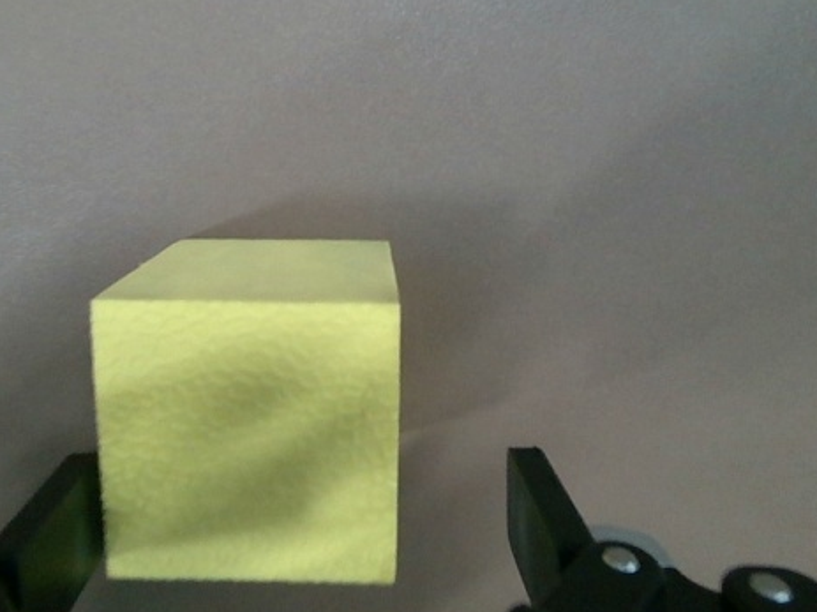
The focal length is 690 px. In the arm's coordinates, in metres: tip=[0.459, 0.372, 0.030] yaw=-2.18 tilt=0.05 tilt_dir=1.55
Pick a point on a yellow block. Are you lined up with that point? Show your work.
Yellow block: at (254, 411)
Going straight down, the gripper lands at: (308, 459)
Error right in the image: about -0.006 m
Error up in the image: about 0.029 m
Image right, in the arm's axes = (cos(yaw), sin(yaw)) = (cos(-2.18), sin(-2.18)) = (-0.572, -0.820)
Image up, in the arm's axes = (-sin(yaw), cos(yaw)) = (0.820, -0.572)
Move = error right * image right + error up * image up = -0.006 * (-0.572, -0.820) + 0.029 * (0.820, -0.572) = (0.027, -0.012) m
Goal = tip + move = (0.459, 0.372) + (0.027, -0.012) = (0.486, 0.360) m
Length of the move = sqrt(0.027^2 + (-0.012)^2) = 0.030 m
Lined up (within 0.02 m)? 0.030 >= 0.02, so no
